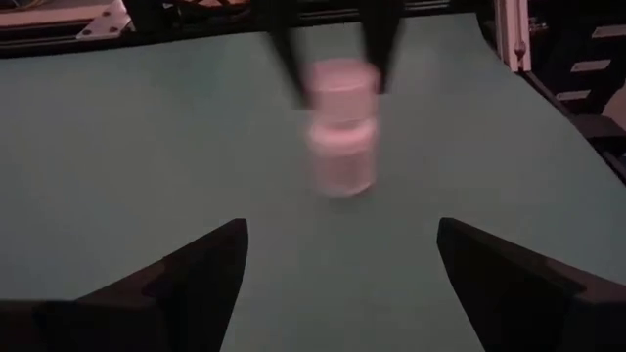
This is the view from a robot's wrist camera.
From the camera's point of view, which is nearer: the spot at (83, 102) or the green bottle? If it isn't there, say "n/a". n/a
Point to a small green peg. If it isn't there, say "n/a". n/a
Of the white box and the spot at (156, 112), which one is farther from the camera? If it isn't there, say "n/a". n/a
